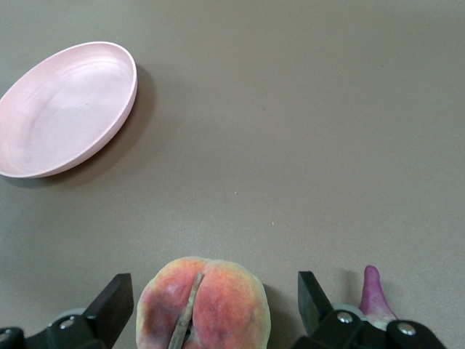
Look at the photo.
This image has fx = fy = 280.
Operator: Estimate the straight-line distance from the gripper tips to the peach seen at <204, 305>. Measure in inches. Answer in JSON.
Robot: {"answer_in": 0.7}
